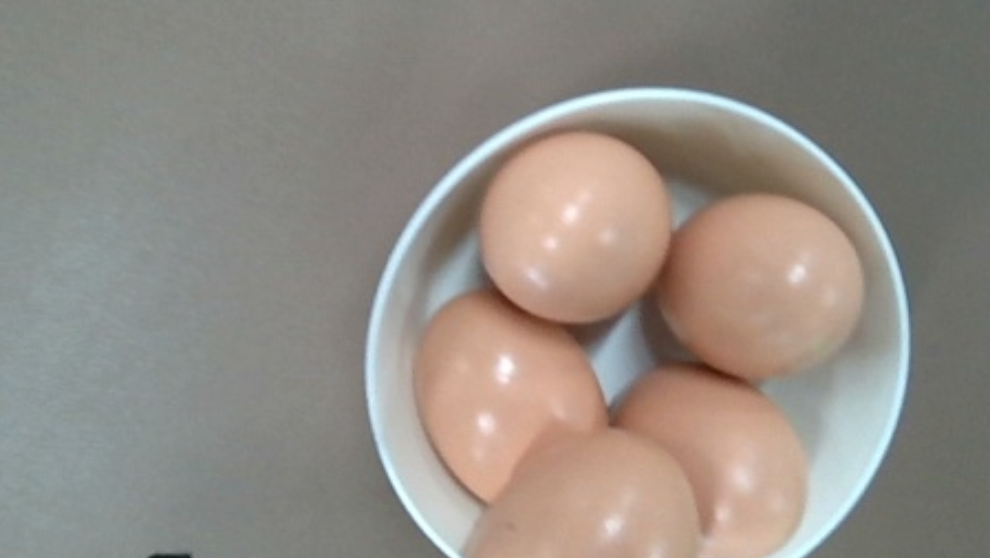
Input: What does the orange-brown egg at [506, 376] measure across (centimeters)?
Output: 3.9
